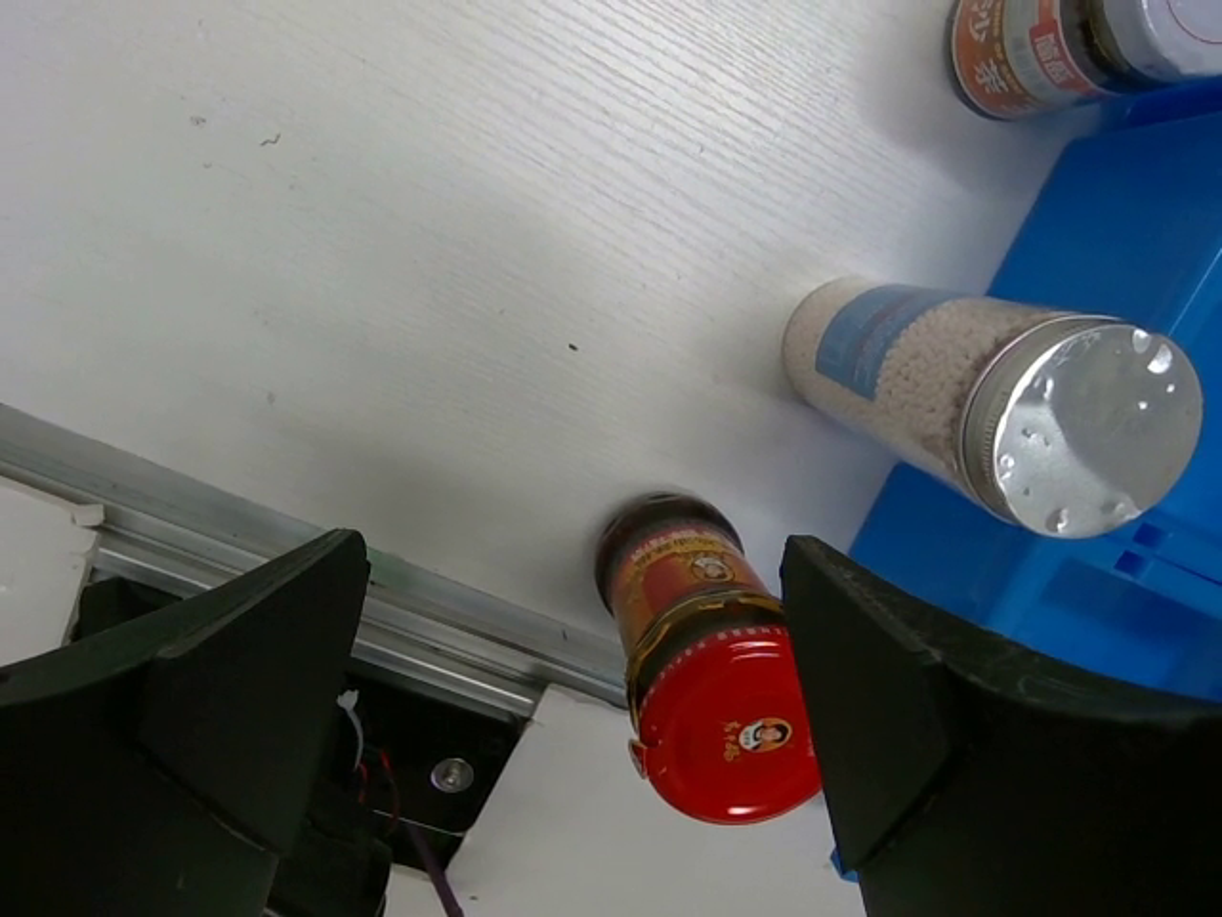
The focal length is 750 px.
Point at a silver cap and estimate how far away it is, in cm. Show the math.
Location: (1083, 411)
Opposite edges: (975, 392), (1187, 463)
Size in the image = sqrt((1187 - 975)^2 + (463 - 392)^2) = 224 px
Physical size: about 5.8 cm
Distance from the camera = focal length * physical size / size in the image = 750 * 5.8 / 224 = 19.4 cm
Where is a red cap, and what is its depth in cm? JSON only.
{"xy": [722, 749], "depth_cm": 21.9}
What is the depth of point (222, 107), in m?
0.272
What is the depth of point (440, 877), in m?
0.377
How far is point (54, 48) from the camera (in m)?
0.261
